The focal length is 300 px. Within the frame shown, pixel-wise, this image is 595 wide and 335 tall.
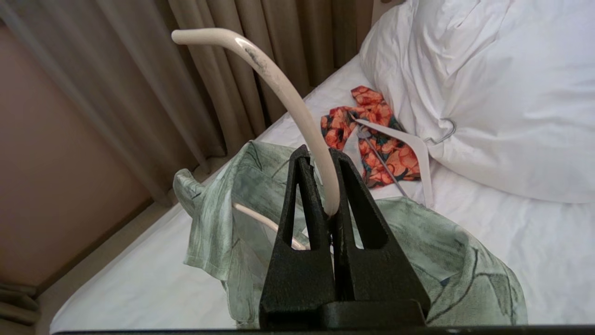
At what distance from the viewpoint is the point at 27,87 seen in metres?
1.176

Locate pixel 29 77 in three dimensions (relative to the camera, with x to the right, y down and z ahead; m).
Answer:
(-1.066, -0.360, 1.168)

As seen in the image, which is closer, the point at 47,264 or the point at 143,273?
the point at 143,273

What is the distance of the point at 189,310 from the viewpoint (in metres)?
0.728

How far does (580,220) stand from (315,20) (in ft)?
5.217

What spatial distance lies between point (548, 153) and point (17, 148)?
184.8 cm

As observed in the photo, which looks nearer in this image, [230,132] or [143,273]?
[143,273]

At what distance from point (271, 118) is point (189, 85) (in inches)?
20.83

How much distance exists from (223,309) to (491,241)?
689mm

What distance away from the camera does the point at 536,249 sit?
0.716m

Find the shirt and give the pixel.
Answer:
[465,260]

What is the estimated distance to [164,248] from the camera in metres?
0.849

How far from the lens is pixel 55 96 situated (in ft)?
4.127

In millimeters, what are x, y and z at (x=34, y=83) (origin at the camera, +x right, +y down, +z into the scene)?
(-1067, -339, 1190)

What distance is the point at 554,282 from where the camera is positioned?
66.1 centimetres

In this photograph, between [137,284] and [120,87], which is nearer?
[137,284]

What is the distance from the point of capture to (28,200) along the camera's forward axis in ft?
4.371

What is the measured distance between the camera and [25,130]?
4.019 ft
